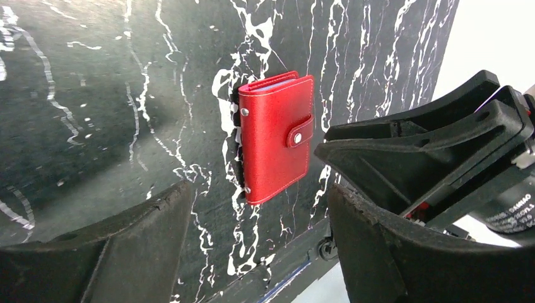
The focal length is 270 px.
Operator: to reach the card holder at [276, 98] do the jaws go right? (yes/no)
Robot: Yes.
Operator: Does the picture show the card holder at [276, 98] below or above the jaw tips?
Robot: Above.
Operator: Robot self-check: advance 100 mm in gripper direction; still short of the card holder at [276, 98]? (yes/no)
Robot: No.
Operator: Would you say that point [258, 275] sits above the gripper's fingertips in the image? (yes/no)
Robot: No.
